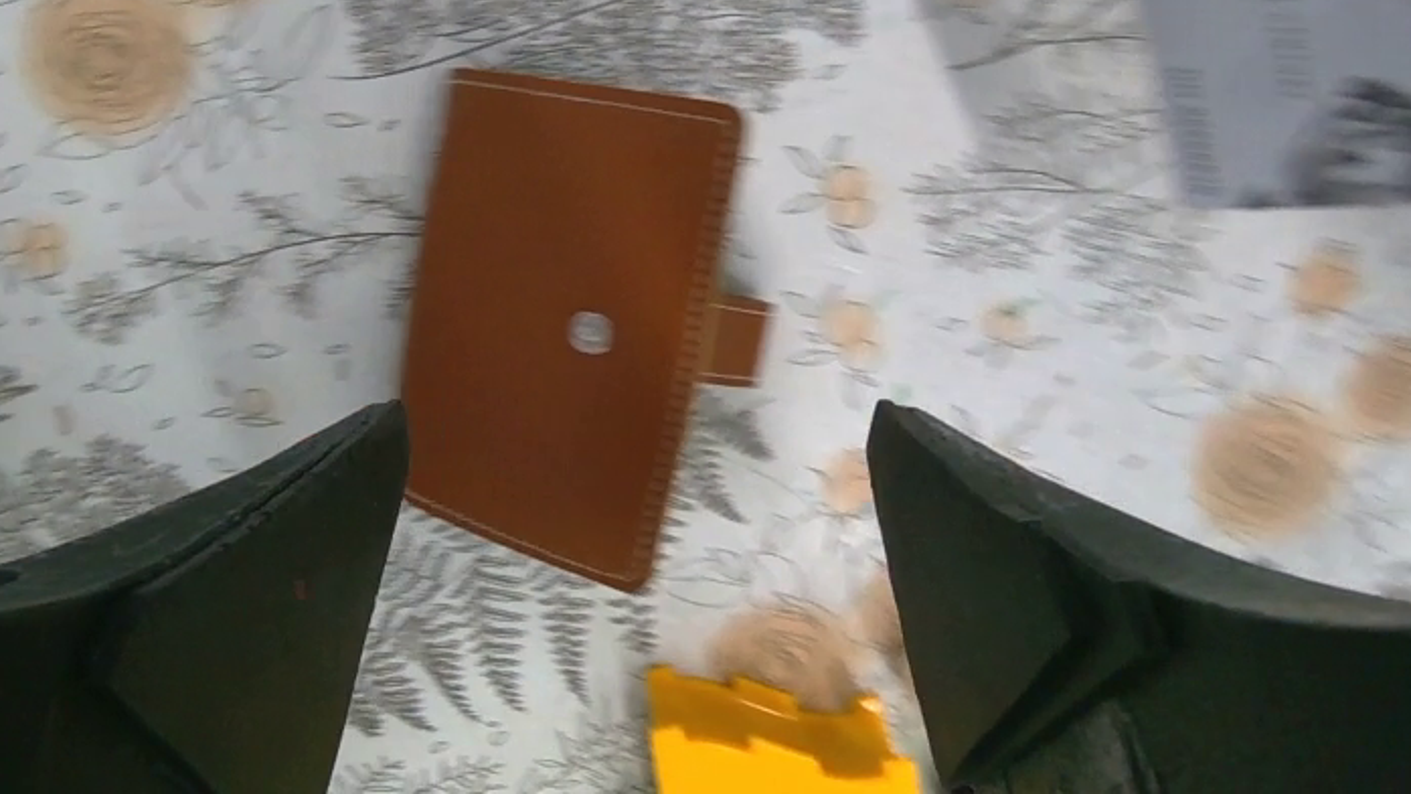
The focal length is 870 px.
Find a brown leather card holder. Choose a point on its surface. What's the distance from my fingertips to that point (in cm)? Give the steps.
Where the fingertips would meet: pixel (643, 427), depth ≈ 14.9 cm
Brown leather card holder: pixel (571, 327), depth ≈ 18.8 cm
Forward = object depth − fingertip depth = 18.8 − 14.9 = 3.9 cm
Right of the fingertips ≈ -1.6 cm
Down from the fingertips ≈ -1.7 cm
Straight-line distance = √(forward² + right² + down²) = √(3.9² + (-1.6)² + (-1.7)²) = 4.5 cm
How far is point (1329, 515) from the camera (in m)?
0.245
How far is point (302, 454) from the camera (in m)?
0.113
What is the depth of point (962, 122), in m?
0.225
